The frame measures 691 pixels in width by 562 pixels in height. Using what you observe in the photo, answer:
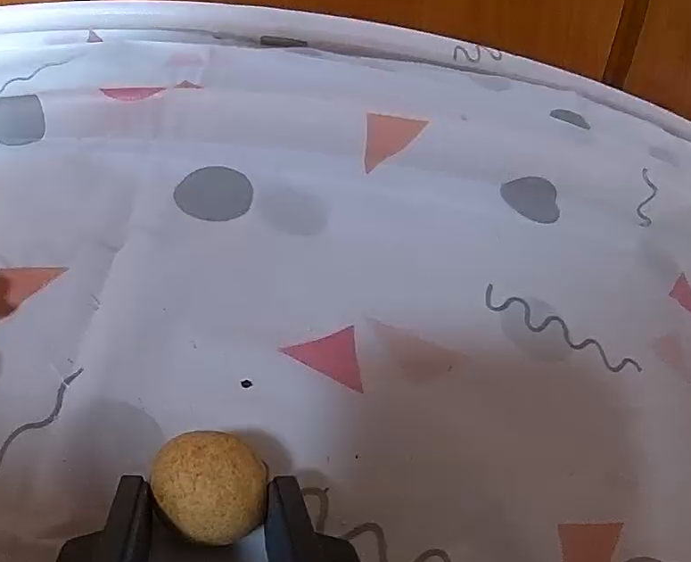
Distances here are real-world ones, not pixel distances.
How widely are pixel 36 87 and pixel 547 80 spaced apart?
316mm

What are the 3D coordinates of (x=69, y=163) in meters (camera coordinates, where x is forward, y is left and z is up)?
(0.203, 0.111, 0.051)

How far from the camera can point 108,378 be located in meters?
0.14

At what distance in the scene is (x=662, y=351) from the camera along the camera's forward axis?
195 millimetres

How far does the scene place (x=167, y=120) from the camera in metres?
0.21

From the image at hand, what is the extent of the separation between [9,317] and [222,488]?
9.3 centimetres

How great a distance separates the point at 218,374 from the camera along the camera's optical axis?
146 millimetres

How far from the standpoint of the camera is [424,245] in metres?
0.21

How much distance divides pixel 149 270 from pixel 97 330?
3.0 centimetres

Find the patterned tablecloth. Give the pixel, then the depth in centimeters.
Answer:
(487, 276), 20.2 centimeters

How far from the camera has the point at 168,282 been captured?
0.553ft

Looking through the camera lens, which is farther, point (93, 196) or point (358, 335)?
point (93, 196)

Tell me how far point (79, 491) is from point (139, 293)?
0.07 m

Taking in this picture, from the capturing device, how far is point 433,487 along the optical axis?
0.441ft

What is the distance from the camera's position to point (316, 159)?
0.737 feet

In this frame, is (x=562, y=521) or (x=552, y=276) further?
(x=552, y=276)

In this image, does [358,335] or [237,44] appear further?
[237,44]

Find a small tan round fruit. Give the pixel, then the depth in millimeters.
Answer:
[208, 486], 102 millimeters

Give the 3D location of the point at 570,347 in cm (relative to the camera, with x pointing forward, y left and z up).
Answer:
(18.5, -8.2, -2.1)
